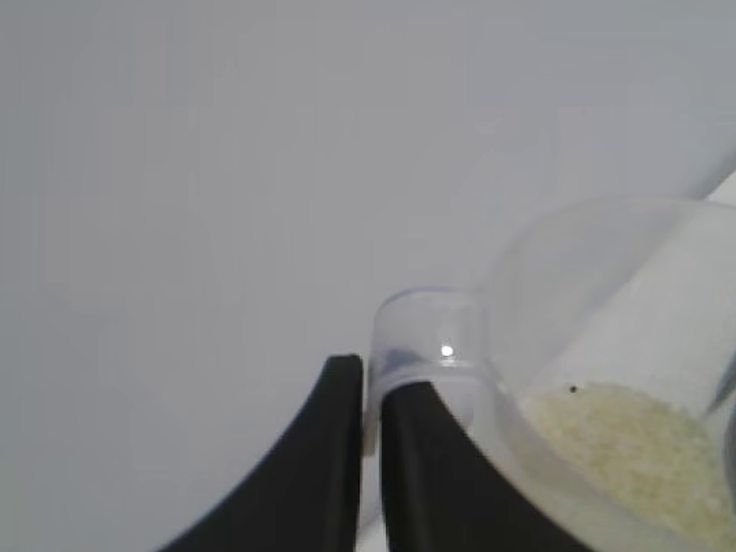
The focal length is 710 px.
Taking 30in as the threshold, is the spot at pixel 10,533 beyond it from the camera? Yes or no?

No

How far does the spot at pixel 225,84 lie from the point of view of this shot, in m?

0.416m or so.

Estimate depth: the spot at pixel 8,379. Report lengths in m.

Somewhere near 0.359m.

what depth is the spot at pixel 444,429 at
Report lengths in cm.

9.5cm, roughly.

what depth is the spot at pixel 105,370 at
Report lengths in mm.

It's about 367mm away.

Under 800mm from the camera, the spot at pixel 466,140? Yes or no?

Yes

